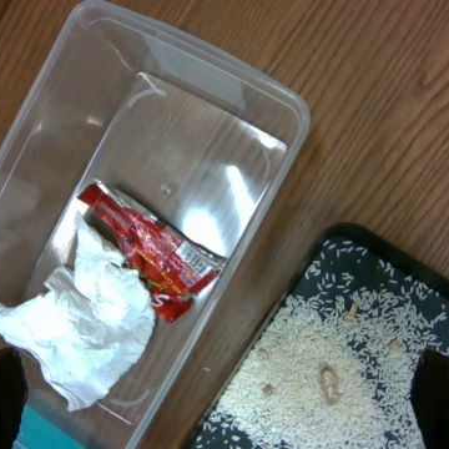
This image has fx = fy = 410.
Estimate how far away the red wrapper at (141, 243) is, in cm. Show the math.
Physical span ≈ 12.5 cm
Edge pixels: (83, 192), (199, 293)
Apparent span = √((199 - 83)² + (293 - 192)²) = 154 px
Distance = focal length · physical span / apparent span = 410 · 12.5 / 154 = 33.3 cm
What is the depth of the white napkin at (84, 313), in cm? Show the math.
Physical span ≈ 11.0 cm
Edge pixels: (39, 361), (128, 269)
Apparent span = √((128 - 39)² + (361 - 269)²) = 128 px
Distance = focal length · physical span / apparent span = 410 · 11.0 / 128 = 35.2 cm
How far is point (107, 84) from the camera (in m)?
0.34
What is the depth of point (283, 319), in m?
0.34
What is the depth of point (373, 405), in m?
0.32
